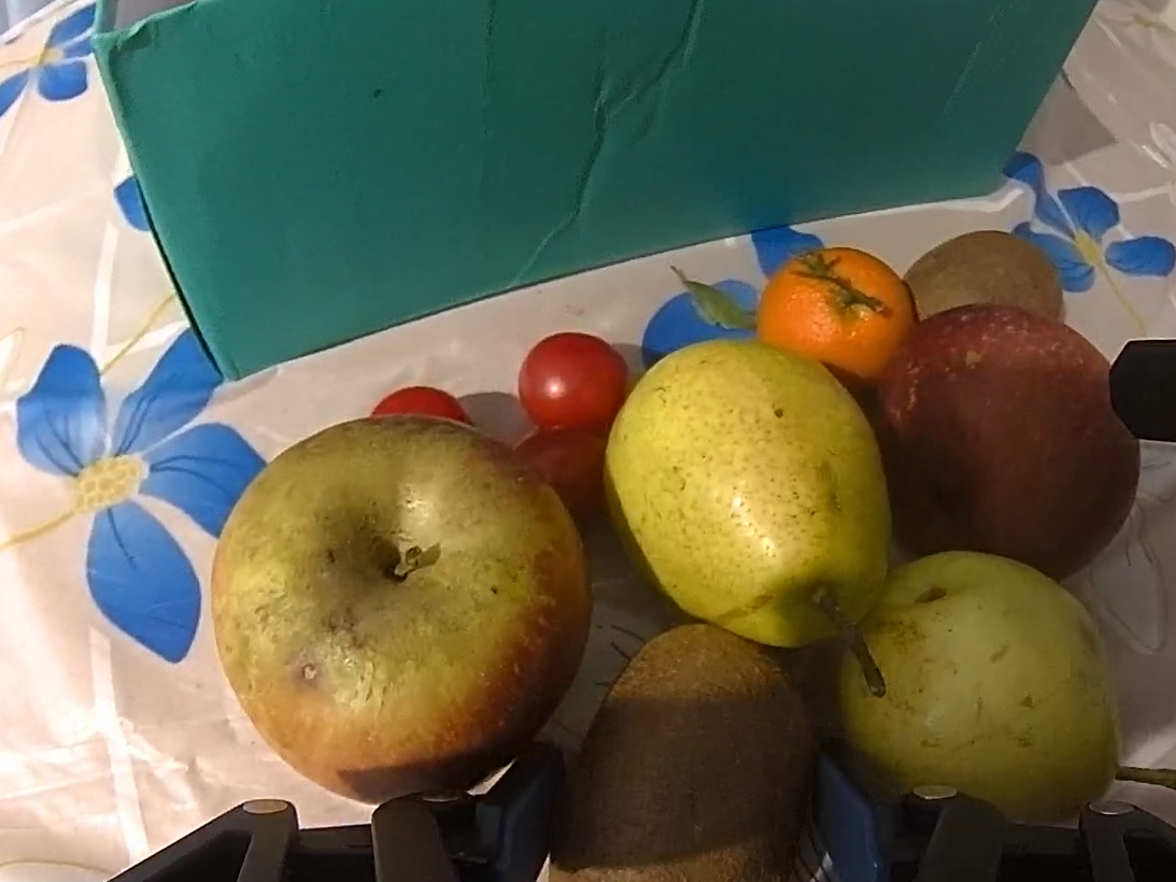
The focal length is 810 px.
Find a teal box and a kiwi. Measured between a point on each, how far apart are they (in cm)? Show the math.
Teal box: pixel (397, 87), depth ≈ 13.6 cm
Kiwi: pixel (690, 782), depth ≈ 12.2 cm
Gap across the image ≈ 14.3 cm
Depth gap = 13.6 − 12.2 = 1.4 cm
Straight-line distance = √(gap across the image² + depth gap²) = √(14.3² + 1.4²) = 14.4 cm
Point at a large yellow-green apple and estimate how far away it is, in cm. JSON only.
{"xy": [402, 587], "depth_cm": 12.3}
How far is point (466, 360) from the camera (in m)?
0.203
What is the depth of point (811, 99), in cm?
18.7
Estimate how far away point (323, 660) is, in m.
0.114
